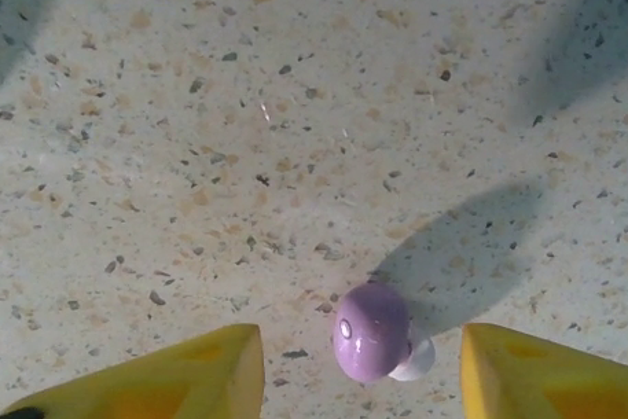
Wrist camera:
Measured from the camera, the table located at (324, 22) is 9.6 centimetres away.
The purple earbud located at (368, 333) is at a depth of 10.5 centimetres.
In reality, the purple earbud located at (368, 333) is 1.8 centimetres wide.
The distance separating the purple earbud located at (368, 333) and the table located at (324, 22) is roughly 5.9 centimetres.
